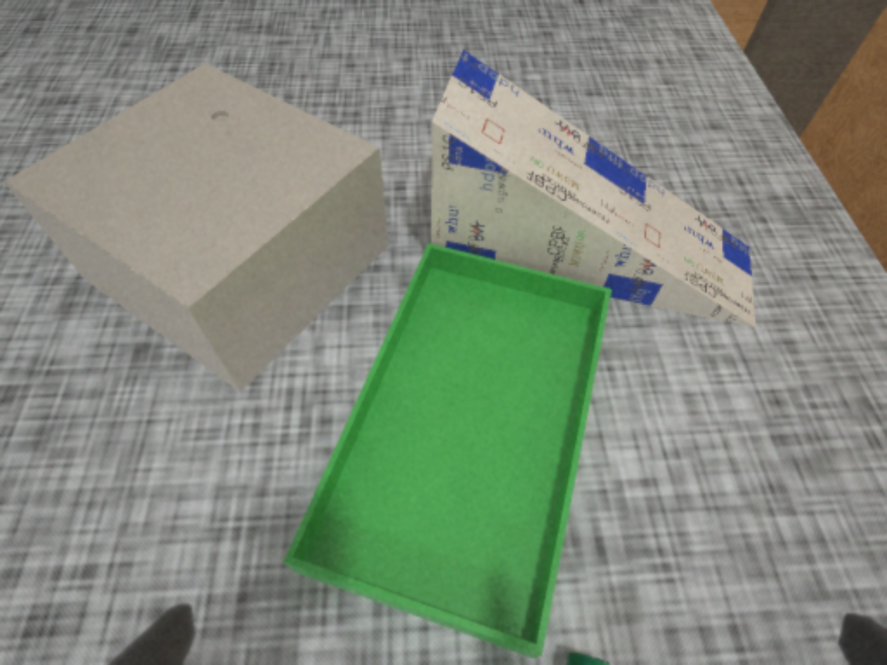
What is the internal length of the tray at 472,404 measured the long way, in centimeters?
18 cm
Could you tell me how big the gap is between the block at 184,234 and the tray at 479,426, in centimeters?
3 cm
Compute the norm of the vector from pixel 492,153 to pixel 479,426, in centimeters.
14 cm
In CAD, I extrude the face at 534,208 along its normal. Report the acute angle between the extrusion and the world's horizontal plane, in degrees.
0 deg
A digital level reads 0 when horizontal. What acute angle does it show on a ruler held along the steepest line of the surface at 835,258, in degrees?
0 deg
